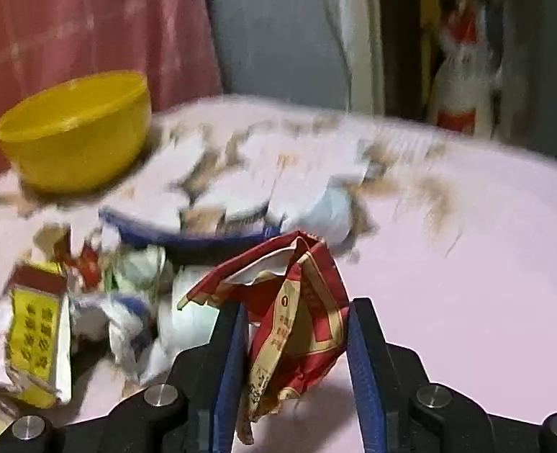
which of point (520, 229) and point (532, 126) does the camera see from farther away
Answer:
point (532, 126)
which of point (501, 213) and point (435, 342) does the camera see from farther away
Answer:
point (501, 213)
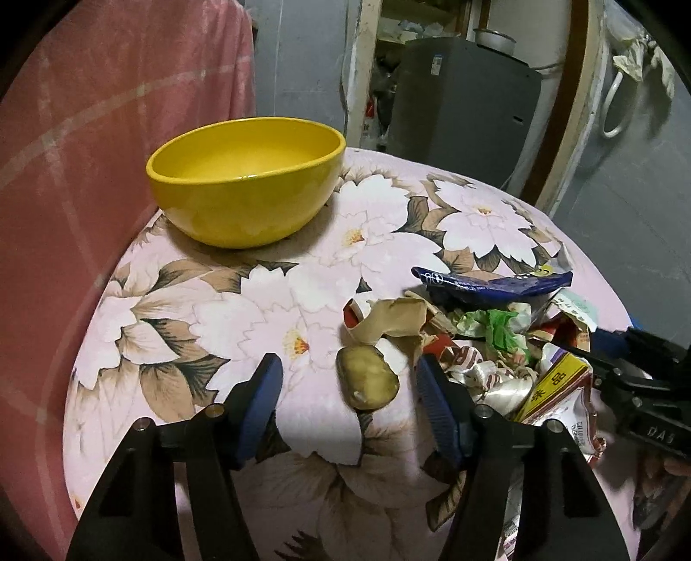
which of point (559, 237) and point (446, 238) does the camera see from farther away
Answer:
point (559, 237)
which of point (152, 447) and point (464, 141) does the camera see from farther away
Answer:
point (464, 141)
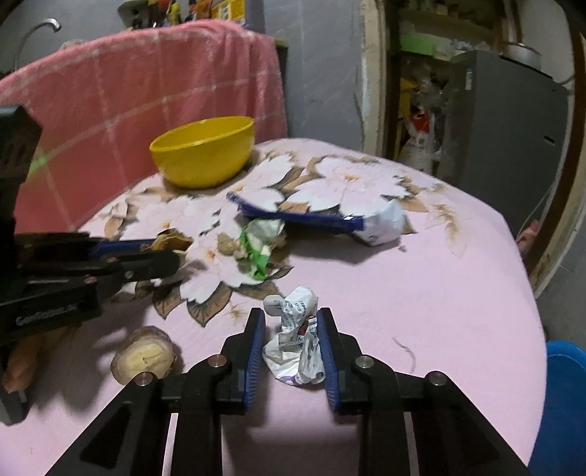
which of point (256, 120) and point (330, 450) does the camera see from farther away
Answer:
point (256, 120)
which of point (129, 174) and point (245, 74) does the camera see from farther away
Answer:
point (245, 74)
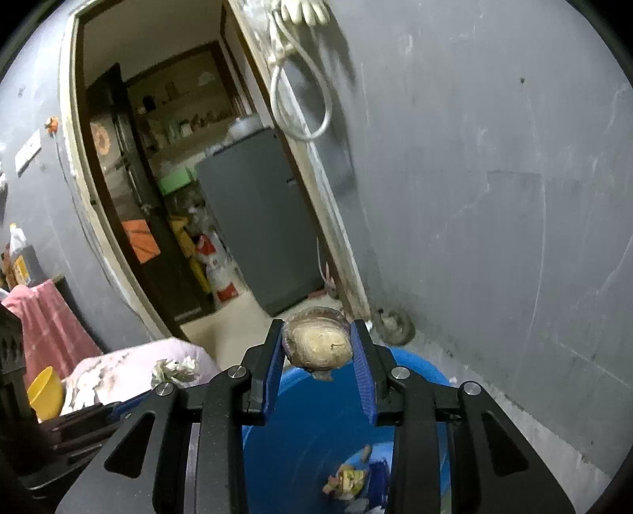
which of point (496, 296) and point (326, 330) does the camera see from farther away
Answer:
point (496, 296)
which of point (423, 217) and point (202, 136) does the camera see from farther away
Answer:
point (202, 136)
